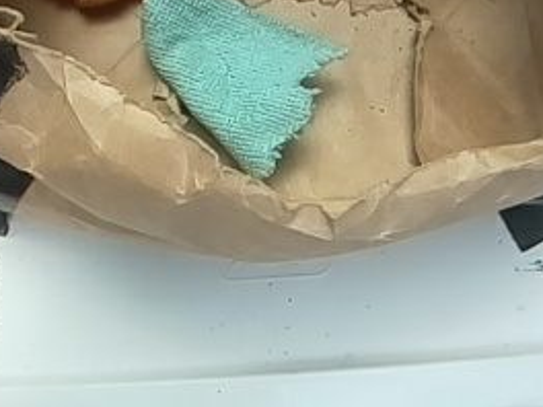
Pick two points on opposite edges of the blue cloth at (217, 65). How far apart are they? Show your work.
Physical size ~ 7.8 cm
Edges: (142, 23), (310, 118)
Size in pixels = sqrt((310 - 142)**2 + (118 - 23)**2) = 193 px
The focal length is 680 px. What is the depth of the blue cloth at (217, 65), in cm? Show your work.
Distance from the camera = focal length * physical size / size in pixels = 680 * 7.8 / 193 = 27.5 cm
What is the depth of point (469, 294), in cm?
28.8
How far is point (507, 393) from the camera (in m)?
0.284
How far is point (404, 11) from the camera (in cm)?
29.8
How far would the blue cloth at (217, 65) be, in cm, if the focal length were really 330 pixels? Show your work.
Distance from the camera = focal length * physical size / size in pixels = 330 * 7.8 / 193 = 13.3 cm
